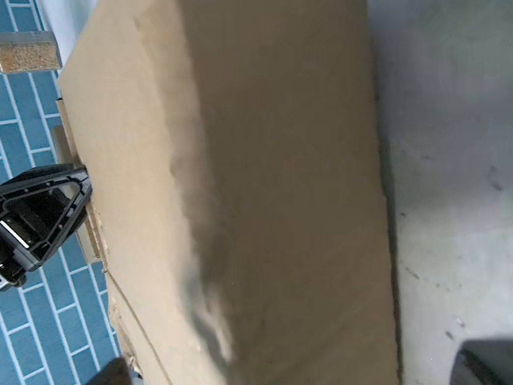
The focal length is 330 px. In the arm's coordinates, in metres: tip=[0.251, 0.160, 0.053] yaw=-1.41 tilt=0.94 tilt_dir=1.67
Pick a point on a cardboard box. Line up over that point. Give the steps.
Cardboard box: pixel (217, 88)
Going straight down, the gripper lands at: (377, 306)
Offset right in the picture ≈ -0.004 m
Offset up in the picture ≈ 0.075 m
Picture right, in the arm's axes = (cos(yaw), sin(yaw)) = (cos(-1.41), sin(-1.41)) = (0.160, -0.987)
Picture up, in the arm's axes = (-sin(yaw), cos(yaw)) = (0.987, 0.160)
Move = offset right · picture right + offset up · picture up = -0.004 · (0.160, -0.987) + 0.075 · (0.987, 0.160) = (0.073, 0.016) m
New position = tip + move = (0.251, 0.160) + (0.073, 0.016) = (0.324, 0.176) m
Distance to move = √(0.073² + 0.016²) = 0.075 m
Lined up already (within 0.02 m)? 0.075 ≥ 0.02, so no
